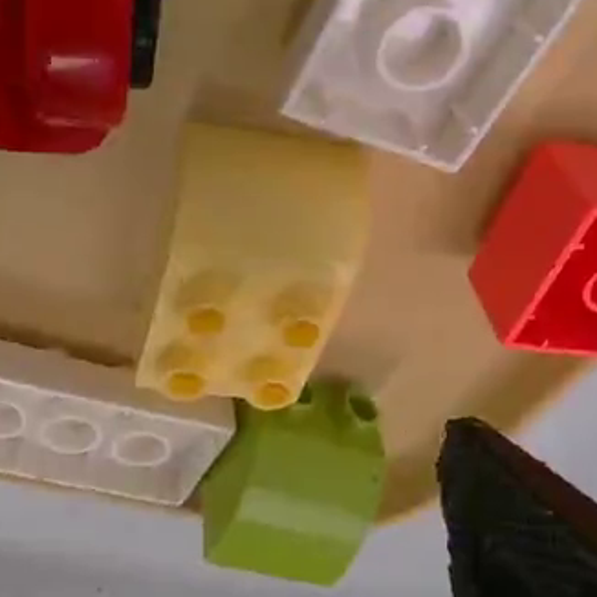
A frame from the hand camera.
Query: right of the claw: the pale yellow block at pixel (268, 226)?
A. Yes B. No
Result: A. Yes
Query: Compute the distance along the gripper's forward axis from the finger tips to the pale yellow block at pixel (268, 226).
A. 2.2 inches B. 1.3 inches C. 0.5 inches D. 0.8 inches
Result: B. 1.3 inches
